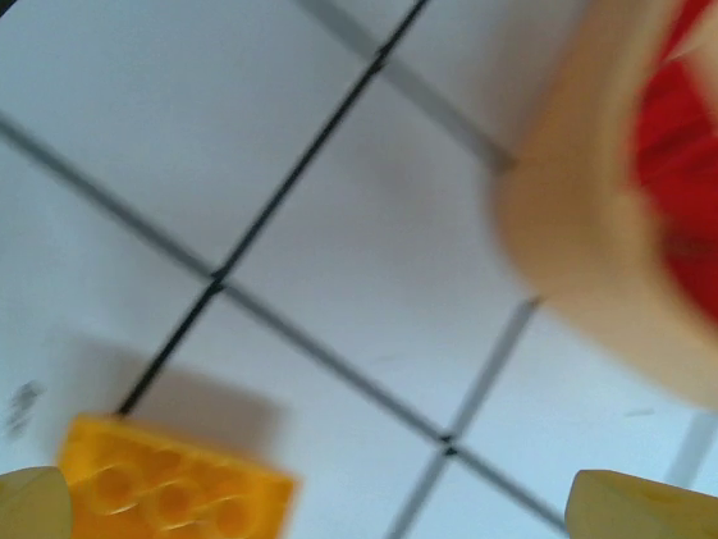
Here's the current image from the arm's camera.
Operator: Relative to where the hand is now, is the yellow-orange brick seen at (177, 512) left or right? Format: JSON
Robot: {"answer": "left"}
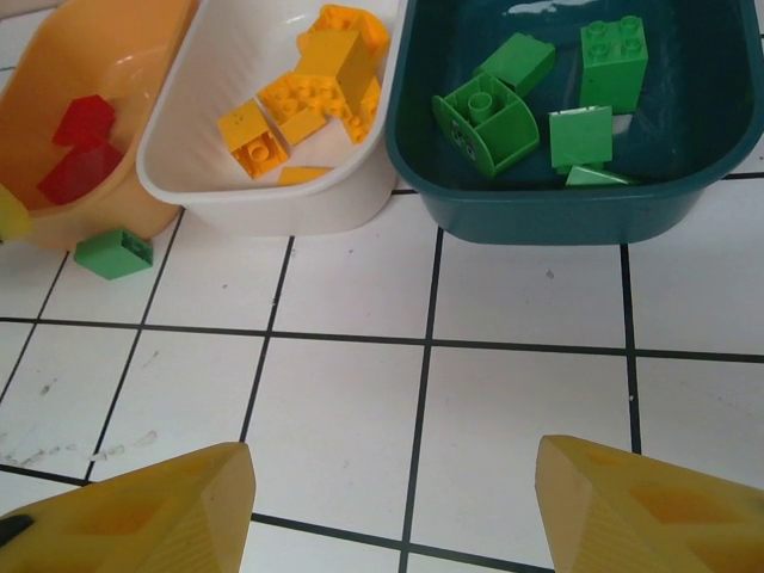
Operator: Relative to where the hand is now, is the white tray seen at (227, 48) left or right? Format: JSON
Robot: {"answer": "left"}
